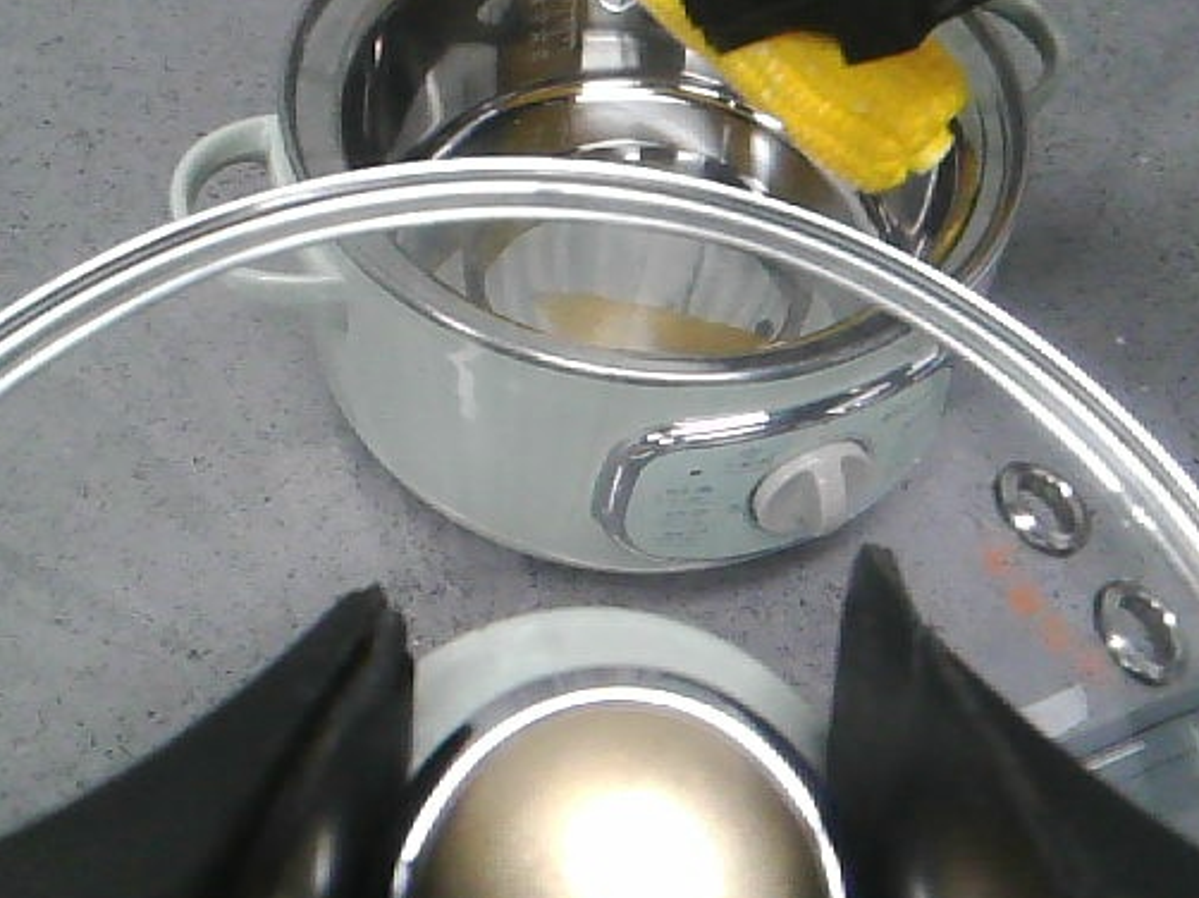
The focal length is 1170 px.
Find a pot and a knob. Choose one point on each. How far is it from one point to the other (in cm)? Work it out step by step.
Pot: at (624, 402), depth ~ 32.2 cm
Knob: at (815, 488), depth ~ 34.7 cm
Difference in the image plane ~ 6.1 cm
Depth difference = 34.7 - 32.2 = 2.5 cm
Straight-line distance = sqrt(difference in the image plane**2 + depth difference**2) = sqrt(6.1**2 + 2.5**2) = 6.6 cm
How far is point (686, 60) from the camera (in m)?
0.487
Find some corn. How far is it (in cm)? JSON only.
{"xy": [872, 118], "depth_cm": 35.6}
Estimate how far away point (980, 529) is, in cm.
45.5
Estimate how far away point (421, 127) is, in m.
0.442
